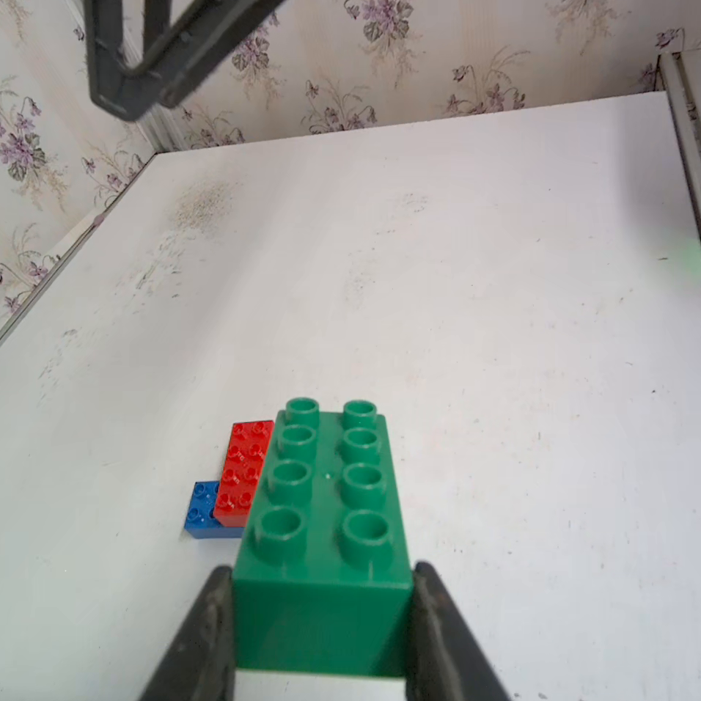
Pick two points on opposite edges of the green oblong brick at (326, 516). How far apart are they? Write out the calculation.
True size ≈ 5.8 cm
Edge pixels: (317, 674), (332, 413)
Size in the image = sqrt((332 - 317)^2 + (674 - 413)^2) = 261 px
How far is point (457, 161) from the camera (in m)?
0.560
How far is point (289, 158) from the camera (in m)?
0.675
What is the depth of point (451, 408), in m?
0.364
